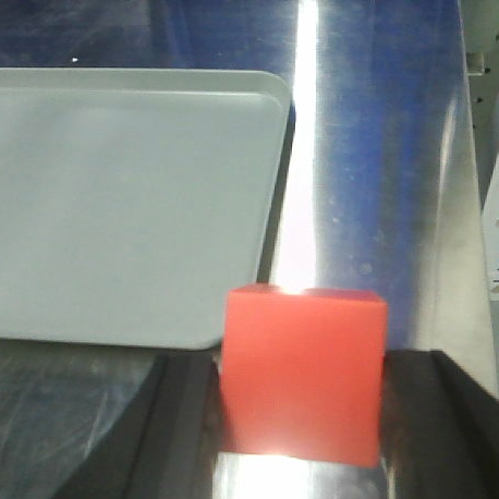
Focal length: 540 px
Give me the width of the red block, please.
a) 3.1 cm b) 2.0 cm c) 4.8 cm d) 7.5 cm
a) 3.1 cm
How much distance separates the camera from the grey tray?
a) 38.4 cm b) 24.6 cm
a) 38.4 cm
